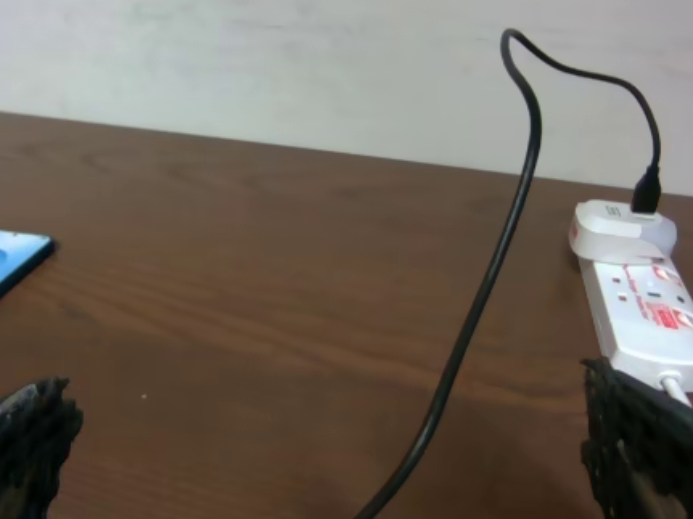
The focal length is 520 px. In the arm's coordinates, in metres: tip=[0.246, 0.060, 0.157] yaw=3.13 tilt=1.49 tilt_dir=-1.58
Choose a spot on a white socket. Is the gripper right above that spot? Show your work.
White socket: at (645, 296)
Where the gripper would land: below the image
Error right in the image ≈ 0.223 m
Error up in the image ≈ 0.227 m
Image right, in the arm's axes = (cos(yaw), sin(yaw)) = (cos(3.13), sin(3.13)) = (-1.000, 0.012)
Image up, in the arm's axes = (-sin(yaw), cos(yaw)) = (-0.012, -1.000)
Move = error right · image right + error up · image up = 0.223 · (-1.000, 0.012) + 0.227 · (-0.012, -1.000) = (-0.226, -0.224) m
Goal = tip + move = (0.246, 0.060) + (-0.226, -0.224) = (0.020, -0.164) m
Distance to move = √((-0.226)² + (-0.224)²) = 0.318 m
Lined up (within 0.02 m)? 0.318 ≥ 0.02, so no
